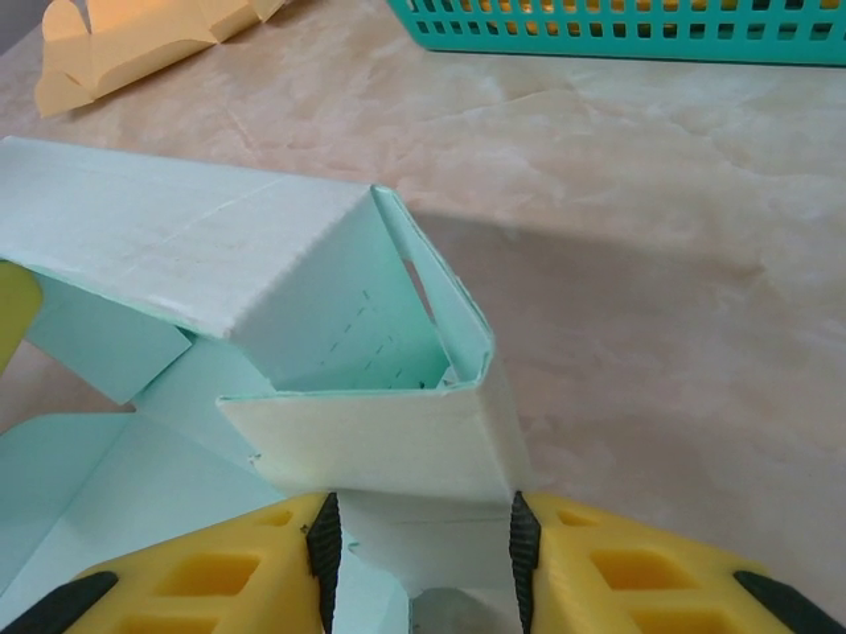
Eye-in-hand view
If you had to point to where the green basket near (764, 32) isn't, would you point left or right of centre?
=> left
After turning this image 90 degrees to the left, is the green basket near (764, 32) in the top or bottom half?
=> top
